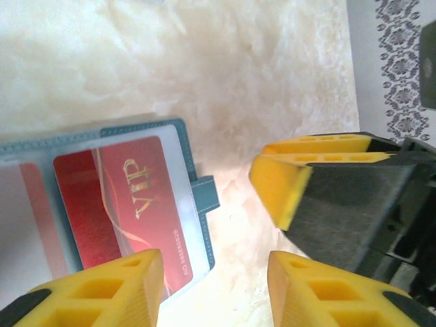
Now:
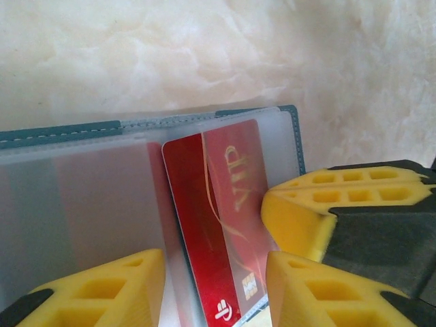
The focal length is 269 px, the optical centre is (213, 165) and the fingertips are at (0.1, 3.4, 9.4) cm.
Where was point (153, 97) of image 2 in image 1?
[36, 110]
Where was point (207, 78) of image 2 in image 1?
[95, 93]
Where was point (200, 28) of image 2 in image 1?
[86, 46]
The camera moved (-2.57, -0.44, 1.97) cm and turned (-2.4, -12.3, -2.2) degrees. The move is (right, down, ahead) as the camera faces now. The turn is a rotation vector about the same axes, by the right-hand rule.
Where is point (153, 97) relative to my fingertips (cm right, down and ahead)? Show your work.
Same point in image 1: (36, 110)
Lens distortion: small
Corrected for the turn = (36, 110) rotated by (2.4, 12.3, 2.2) degrees = (110, 99)
Parallax in x = 110 - 153 = -43 px
Pixels from centre = 110 - 213 = -103 px
Depth = (focal length · move right - pixels from centre · move ahead) / parallax = (269 · (-2.57) - (-103) · 1.97) / (-43) = (-691.33 - (-202.91)) / (-43) = -488.42 / (-43) = 11.4 cm
Right of the camera = (x - centre x) · depth / focal length = (153 - 213) · 11.4 / 269 = -2.5 cm
Down from the camera = (y - centre y) · depth / focal length = (97 - 165) · 11.4 / 269 = -2.9 cm
Offset = (right, down, depth) - fingertips = (-2.5, -2.9, 11.4) - (0.1, 3.4, 9.4) = (-2.6, -6.3, 2.0) cm
Between the fingers? no
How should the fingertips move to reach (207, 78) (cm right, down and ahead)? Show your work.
Same point in image 1: (95, 93)
Lens distortion: small
Corrected for the turn = (95, 93) rotated by (2.4, 12.3, 2.2) degrees = (161, 83)
Parallax in x = 161 - 207 = -46 px
Pixels from centre = 161 - 213 = -52 px
Depth = (focal length · move right - pixels from centre · move ahead) / parallax = (269 · (-2.57) - (-52) · 1.97) / (-46) = (-691.33 - (-102.44)) / (-46) = -588.89 / (-46) = 12.8 cm
Right of the camera = (x - centre x) · depth / focal length = (207 - 213) · 12.8 / 269 = -0.3 cm
Down from the camera = (y - centre y) · depth / focal length = (78 - 165) · 12.8 / 269 = -4.1 cm
Offset = (right, down, depth) - fingertips = (-0.3, -4.1, 12.8) - (0.1, 3.4, 9.4) = (-0.4, -7.5, 3.4) cm
Between the fingers? no
